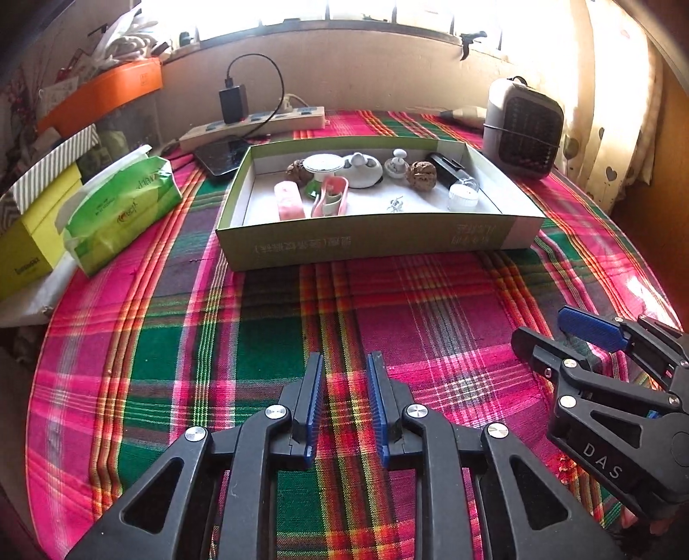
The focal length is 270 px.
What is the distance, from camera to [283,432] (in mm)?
72

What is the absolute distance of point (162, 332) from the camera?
0.454 feet

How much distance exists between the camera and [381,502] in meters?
0.087

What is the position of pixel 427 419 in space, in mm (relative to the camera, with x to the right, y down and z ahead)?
(25, 39, 72)

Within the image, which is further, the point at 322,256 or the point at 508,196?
the point at 508,196

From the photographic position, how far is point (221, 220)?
147 mm

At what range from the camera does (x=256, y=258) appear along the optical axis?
0.160 meters

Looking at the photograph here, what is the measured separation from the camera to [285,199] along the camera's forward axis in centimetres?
17.7

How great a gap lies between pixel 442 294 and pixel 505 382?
6.6 centimetres

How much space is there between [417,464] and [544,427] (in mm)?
99

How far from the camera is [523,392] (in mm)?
115

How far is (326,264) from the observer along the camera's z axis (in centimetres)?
17.1

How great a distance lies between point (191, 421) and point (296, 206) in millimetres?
148

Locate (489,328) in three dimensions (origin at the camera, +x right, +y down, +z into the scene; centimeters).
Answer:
(8.7, 2.1, 14.2)

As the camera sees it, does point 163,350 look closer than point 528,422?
No

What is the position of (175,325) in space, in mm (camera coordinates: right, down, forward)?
(-106, 20, 142)

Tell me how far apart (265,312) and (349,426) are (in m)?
0.079

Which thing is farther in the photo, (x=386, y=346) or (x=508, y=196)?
(x=508, y=196)

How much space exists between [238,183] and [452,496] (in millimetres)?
226

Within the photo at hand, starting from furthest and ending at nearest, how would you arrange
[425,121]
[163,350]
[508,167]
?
1. [425,121]
2. [508,167]
3. [163,350]

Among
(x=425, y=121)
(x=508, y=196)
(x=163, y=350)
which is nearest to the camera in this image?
(x=163, y=350)

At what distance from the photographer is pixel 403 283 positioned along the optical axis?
0.163 metres

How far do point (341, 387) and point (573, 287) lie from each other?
205 mm
